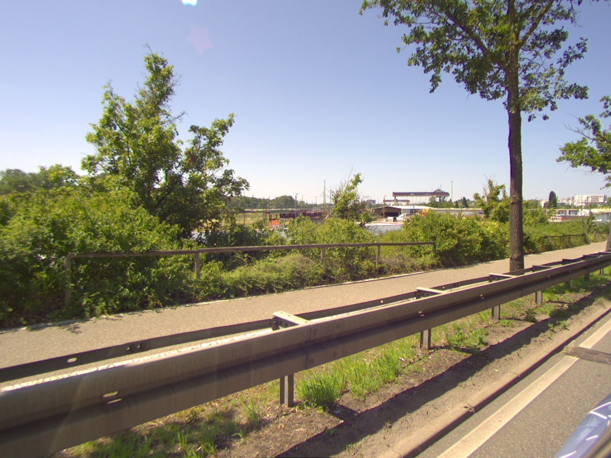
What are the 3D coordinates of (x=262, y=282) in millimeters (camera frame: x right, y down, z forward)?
(-806, 965, 7101)

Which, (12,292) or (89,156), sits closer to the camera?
(12,292)

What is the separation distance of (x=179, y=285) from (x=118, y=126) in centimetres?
375

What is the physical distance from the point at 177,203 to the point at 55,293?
480 centimetres

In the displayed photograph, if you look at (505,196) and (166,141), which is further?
(505,196)

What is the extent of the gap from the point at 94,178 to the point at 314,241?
5.62m

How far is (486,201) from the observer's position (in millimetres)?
24886

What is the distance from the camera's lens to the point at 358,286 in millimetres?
8122

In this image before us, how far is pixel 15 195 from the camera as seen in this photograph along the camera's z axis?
17.8ft

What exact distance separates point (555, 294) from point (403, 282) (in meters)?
2.90

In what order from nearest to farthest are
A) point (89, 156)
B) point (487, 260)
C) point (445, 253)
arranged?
point (89, 156)
point (445, 253)
point (487, 260)

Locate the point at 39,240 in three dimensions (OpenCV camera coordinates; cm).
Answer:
(-366, 15, 514)

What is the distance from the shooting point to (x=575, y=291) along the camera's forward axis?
7.80m

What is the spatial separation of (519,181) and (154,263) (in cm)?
715

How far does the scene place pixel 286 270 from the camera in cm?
767

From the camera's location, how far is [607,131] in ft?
51.0

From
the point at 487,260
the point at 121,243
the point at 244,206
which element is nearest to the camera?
the point at 121,243

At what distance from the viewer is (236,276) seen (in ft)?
22.4

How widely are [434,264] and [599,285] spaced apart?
408 centimetres

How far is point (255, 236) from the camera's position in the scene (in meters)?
8.97

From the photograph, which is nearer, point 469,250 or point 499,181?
point 469,250

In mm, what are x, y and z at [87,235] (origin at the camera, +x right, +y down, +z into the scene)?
(-3406, 99, 5841)

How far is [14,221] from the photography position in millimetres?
4408
